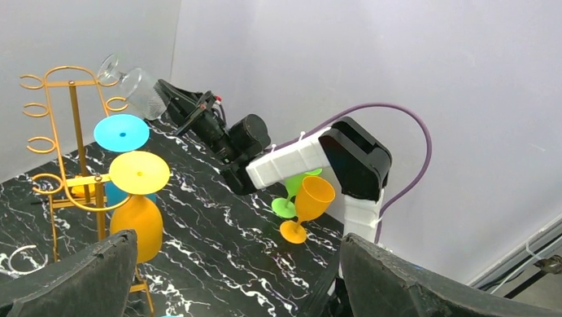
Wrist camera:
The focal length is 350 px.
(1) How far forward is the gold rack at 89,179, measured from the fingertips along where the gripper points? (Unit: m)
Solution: approx. 0.220 m
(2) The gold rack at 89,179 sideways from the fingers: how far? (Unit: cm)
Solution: 19.2 cm to the left
